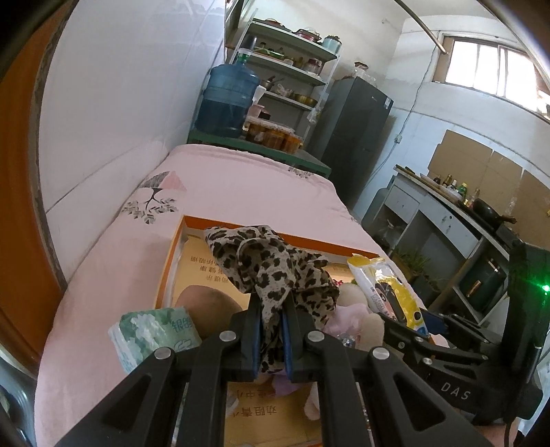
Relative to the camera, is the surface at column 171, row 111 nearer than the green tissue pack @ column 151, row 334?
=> No.
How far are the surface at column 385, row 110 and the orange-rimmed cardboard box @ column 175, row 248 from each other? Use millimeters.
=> Approx. 2463 mm.
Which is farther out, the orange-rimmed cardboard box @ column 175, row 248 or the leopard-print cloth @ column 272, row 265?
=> The orange-rimmed cardboard box.
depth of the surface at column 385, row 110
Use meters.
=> Approx. 1.722 m.
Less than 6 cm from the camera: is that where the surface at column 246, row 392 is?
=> No.
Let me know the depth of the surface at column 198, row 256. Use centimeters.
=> Approx. 22.2 cm.
